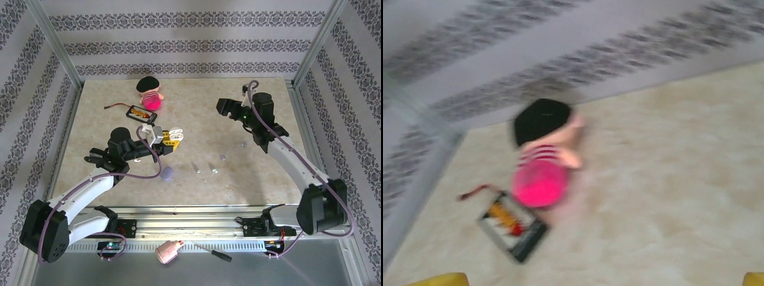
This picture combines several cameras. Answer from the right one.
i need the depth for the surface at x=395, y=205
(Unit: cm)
78.5 centimetres

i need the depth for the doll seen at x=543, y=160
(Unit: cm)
49.5 centimetres

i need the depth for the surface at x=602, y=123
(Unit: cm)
57.0 centimetres

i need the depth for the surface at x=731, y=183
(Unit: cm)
36.0 centimetres

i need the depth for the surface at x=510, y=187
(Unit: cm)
61.4 centimetres

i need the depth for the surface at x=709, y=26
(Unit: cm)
43.5 centimetres

